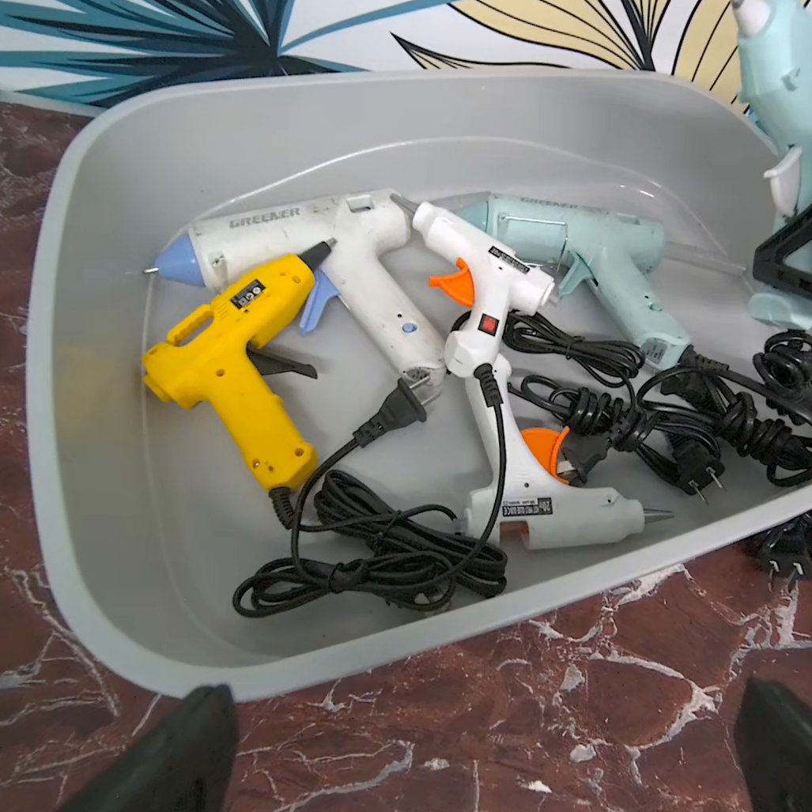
The yellow gun appears at a camera distance of 29cm.
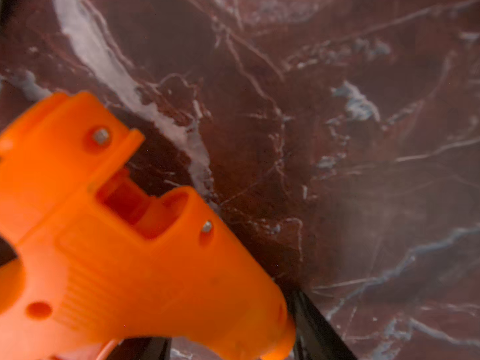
The orange gun appears at a camera distance of 5cm.
